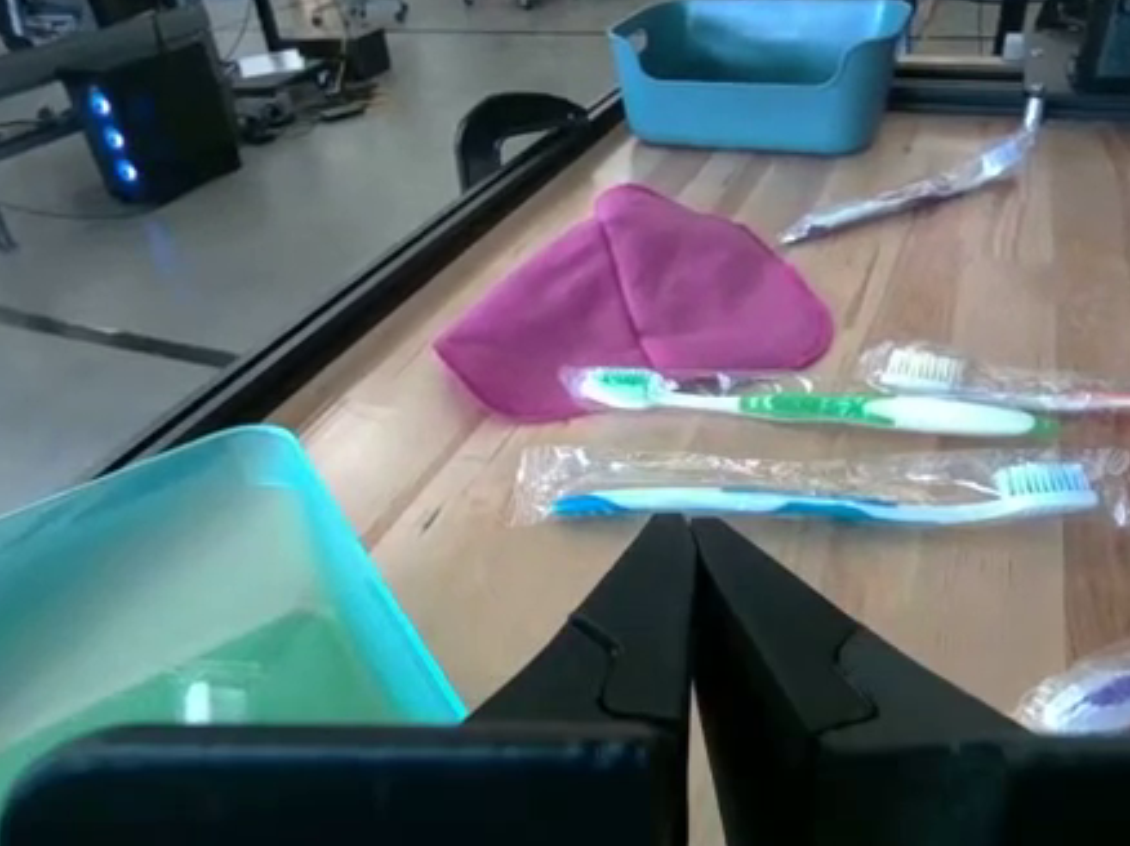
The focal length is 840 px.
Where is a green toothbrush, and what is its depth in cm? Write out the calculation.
Location: (612, 388)
Edge pixels: (570, 384), (1054, 422)
Size in the image = √((1054 - 570)² + (422 - 384)²) = 485 px
Real size ≈ 19.3 cm
Distance from the camera = focal length · real size / size in the image = 840 · 19.3 / 485 = 33.4 cm
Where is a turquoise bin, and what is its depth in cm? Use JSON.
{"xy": [171, 599], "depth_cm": 25.5}
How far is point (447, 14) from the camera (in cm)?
560.0
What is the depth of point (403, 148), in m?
3.714
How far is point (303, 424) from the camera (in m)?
0.365
